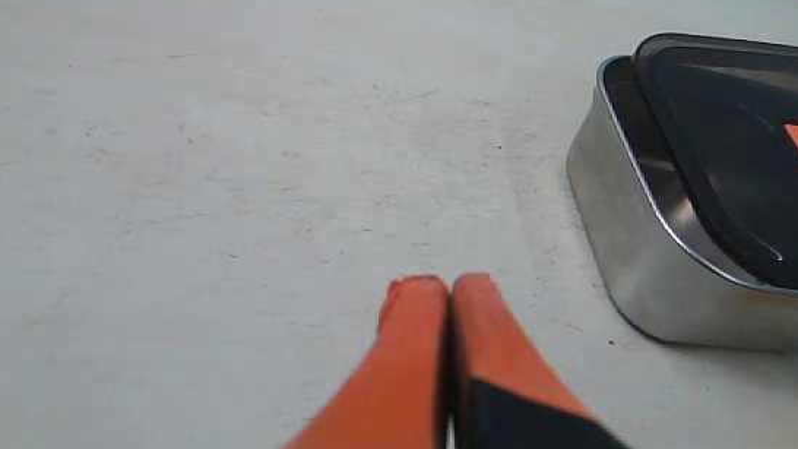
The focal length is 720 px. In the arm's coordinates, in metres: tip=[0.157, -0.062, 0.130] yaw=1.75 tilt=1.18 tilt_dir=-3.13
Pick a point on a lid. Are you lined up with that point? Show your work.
Lid: pixel (788, 139)
Where the gripper would land if lowered vertically: below the image
Offset right in the image ≈ 0.185 m
Offset up in the image ≈ 0.166 m
Image right, in the arm's axes = (cos(yaw), sin(yaw)) = (cos(1.75), sin(1.75)) = (-0.178, 0.984)
Image up, in the arm's axes = (-sin(yaw), cos(yaw)) = (-0.984, -0.178)
Move = offset right × image right + offset up × image up = 0.185 × (-0.178, 0.984) + 0.166 × (-0.984, -0.178) = (-0.196, 0.152) m
Goal = tip + move = (0.157, -0.062) + (-0.196, 0.152) = (-0.039, 0.090) m
Distance to move = √((-0.196)² + 0.152²) = 0.248 m
Lined up (within 0.02 m)? 0.248 ≥ 0.02, so no
